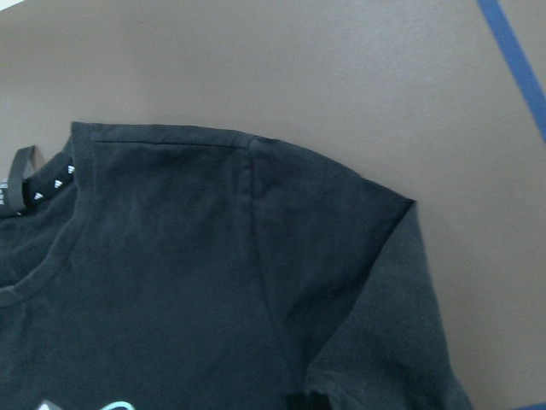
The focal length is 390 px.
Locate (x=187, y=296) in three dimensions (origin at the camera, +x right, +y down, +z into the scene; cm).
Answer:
(-5.6, 6.0, 25.6)

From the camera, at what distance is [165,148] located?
27.6 centimetres

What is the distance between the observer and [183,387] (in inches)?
9.91

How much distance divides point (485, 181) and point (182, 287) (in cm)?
19.5

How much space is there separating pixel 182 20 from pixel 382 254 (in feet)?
0.722

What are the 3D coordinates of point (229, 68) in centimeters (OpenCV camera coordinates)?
(-3.1, -9.5, 27.7)

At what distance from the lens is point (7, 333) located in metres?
0.307

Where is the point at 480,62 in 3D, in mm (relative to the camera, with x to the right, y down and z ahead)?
(120, -82, 228)

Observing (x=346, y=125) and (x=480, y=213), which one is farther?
(x=346, y=125)

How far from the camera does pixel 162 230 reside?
274 millimetres

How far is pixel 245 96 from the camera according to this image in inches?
10.69

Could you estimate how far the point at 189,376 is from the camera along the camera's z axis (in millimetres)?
250

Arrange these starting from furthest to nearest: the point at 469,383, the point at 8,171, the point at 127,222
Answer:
1. the point at 8,171
2. the point at 127,222
3. the point at 469,383

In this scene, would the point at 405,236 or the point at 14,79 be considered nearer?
the point at 405,236

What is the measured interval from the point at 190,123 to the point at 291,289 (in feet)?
0.452

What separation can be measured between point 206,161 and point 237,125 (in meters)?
0.033

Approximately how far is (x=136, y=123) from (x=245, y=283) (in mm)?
148

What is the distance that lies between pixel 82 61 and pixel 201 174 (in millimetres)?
149

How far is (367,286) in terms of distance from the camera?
0.223 m

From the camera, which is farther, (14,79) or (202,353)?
(14,79)

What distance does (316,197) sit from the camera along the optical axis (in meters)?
0.241

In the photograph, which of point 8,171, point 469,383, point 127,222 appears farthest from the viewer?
point 8,171

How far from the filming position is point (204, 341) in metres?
0.245
